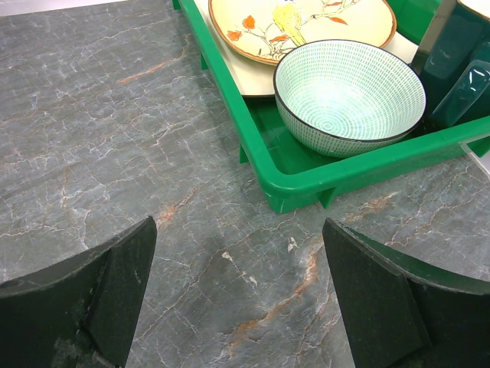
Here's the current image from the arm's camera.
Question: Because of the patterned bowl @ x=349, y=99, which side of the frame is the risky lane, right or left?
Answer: right

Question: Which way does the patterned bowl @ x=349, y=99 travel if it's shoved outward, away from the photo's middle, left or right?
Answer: right

